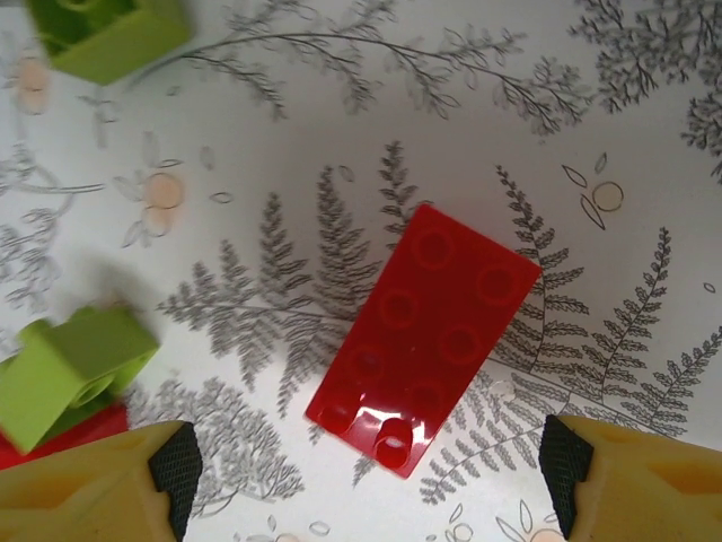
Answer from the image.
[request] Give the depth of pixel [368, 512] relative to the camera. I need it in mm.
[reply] Around 137 mm.
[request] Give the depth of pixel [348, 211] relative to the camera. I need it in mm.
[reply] Around 125 mm.
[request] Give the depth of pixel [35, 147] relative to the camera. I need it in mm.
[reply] Around 142 mm.
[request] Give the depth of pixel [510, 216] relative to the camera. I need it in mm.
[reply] Around 116 mm.
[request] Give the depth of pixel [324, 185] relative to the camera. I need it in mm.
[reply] Around 125 mm.
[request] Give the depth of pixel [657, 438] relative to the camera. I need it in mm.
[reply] Around 77 mm.
